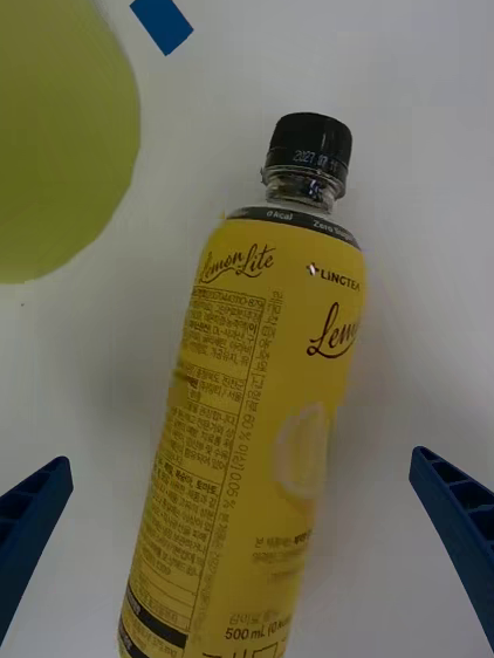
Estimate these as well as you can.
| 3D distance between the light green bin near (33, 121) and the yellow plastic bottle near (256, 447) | 137 millimetres |
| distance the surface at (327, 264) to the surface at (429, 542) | 125 millimetres |
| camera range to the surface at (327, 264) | 146 millimetres |
